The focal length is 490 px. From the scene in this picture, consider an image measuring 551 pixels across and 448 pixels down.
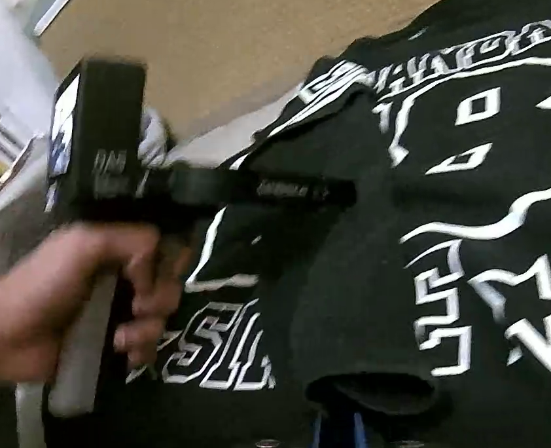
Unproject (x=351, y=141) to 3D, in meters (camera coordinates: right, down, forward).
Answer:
(0.060, -0.068, 0.395)

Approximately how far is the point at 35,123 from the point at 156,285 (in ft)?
3.523

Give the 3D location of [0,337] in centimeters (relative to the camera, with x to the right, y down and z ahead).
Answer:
(-15.0, 5.4, 23.0)

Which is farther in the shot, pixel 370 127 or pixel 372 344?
pixel 370 127

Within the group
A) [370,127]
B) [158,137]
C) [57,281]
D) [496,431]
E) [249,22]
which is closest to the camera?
[496,431]

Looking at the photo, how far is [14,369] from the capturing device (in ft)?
0.780

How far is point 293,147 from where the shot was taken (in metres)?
0.465

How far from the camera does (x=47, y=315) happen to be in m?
0.238

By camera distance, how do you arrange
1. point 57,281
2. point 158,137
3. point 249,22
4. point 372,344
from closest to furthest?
point 372,344 < point 57,281 < point 249,22 < point 158,137

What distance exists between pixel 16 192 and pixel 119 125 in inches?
29.85

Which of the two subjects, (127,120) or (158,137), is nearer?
(127,120)

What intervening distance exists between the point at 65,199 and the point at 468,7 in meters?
0.462

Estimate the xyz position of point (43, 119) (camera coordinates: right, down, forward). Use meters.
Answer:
(-0.584, -0.279, 1.125)

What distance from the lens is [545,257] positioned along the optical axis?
17.5 centimetres

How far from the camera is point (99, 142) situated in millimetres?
242

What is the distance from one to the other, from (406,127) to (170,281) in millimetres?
204

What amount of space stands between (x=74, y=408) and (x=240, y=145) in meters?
0.433

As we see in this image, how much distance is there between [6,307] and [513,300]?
9.56 inches

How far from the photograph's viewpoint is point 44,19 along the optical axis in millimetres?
919

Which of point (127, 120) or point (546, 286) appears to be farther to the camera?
point (127, 120)

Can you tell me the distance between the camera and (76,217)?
24.2cm

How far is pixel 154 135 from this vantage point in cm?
85.9

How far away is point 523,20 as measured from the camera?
1.284 feet
